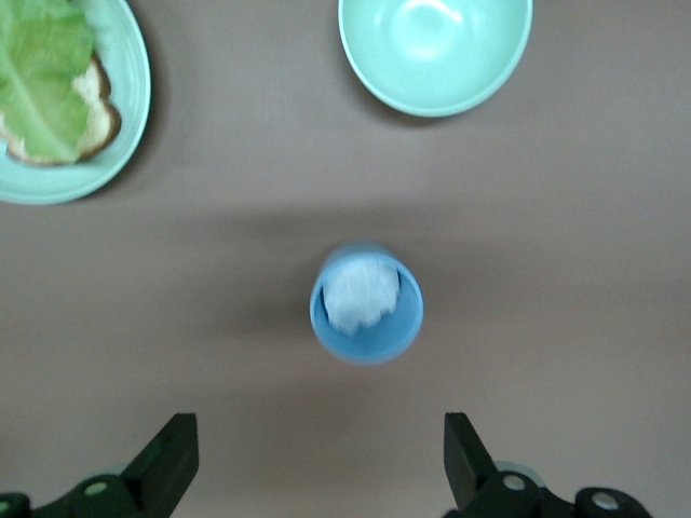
Operator: Would you say the sky blue cup seen at x=378, y=344 is left or right of the gripper?
Robot: right
Operator: Still short of the sky blue cup seen at x=378, y=344 after the jaws advance 9 centimetres straight ahead?
Robot: yep
